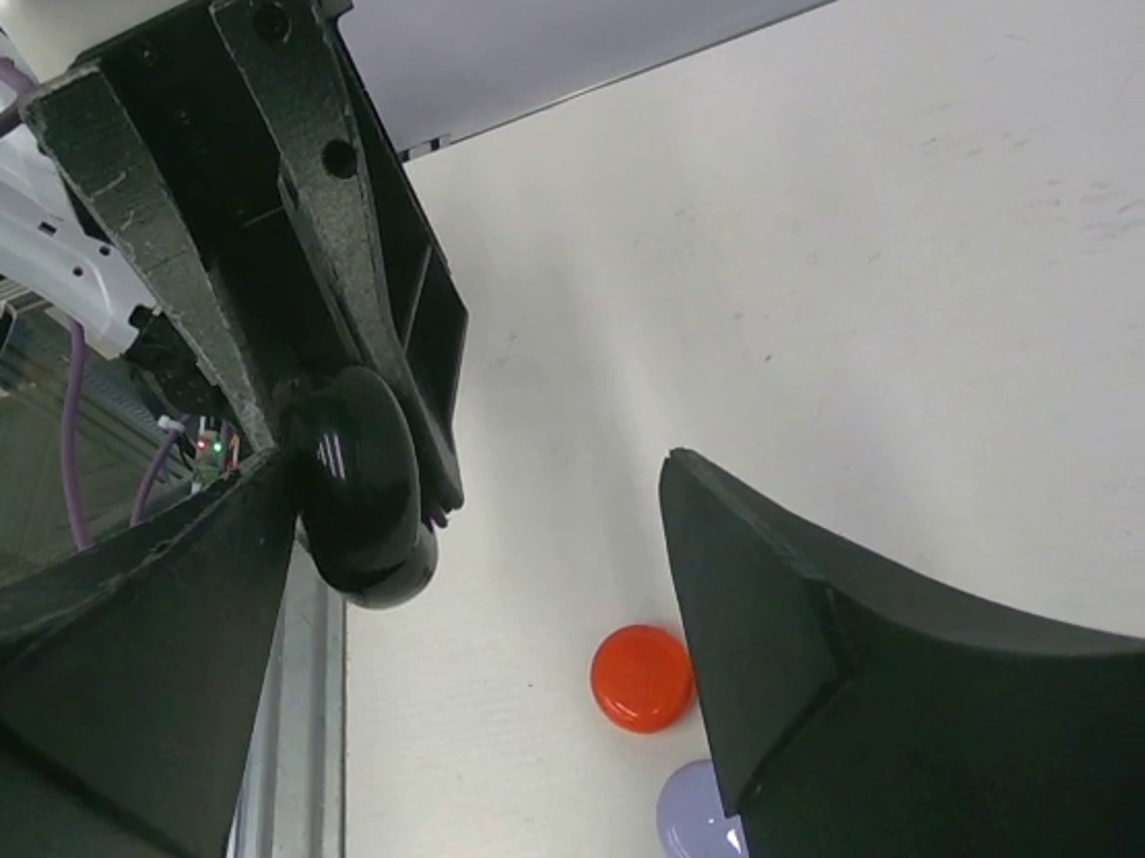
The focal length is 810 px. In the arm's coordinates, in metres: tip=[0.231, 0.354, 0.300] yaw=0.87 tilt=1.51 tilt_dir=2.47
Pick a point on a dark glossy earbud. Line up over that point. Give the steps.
Dark glossy earbud: at (349, 444)
Going straight down, the gripper lands at: (704, 746)
Gap right in the picture: about -0.019 m
Gap up in the picture: about -0.001 m
Picture right, in the arm's axes = (cos(yaw), sin(yaw)) = (cos(0.87), sin(0.87)) = (0.645, 0.764)
Picture up, in the arm's axes = (-sin(yaw), cos(yaw)) = (-0.764, 0.645)
Move = gap right * picture right + gap up * picture up = -0.019 * (0.645, 0.764) + (-0.001) * (-0.764, 0.645) = (-0.011, -0.015) m
Target = tip + move = (0.231, 0.354) + (-0.011, -0.015) = (0.220, 0.339) m
Distance to move = sqrt((-0.011)^2 + (-0.015)^2) = 0.019 m
Lined up already (within 0.02 m)? 0.019 < 0.02, so yes
